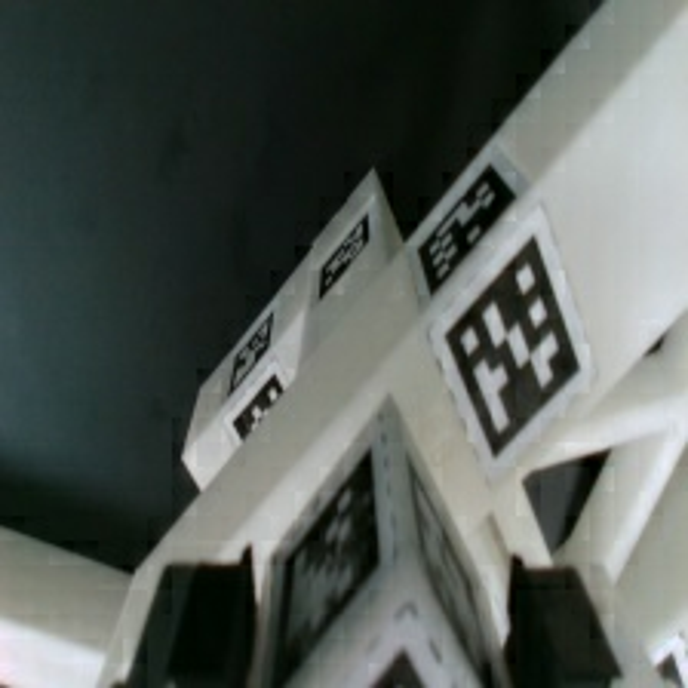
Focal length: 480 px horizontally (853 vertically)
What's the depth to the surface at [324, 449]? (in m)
0.111 m.

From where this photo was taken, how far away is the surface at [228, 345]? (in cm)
21.4 cm, roughly.

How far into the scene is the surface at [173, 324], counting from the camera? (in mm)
The camera is 211 mm from the surface at [173, 324].

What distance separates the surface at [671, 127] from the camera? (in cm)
Depth: 9.6 cm.

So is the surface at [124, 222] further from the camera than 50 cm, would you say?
No.

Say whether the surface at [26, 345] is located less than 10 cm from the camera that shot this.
No.

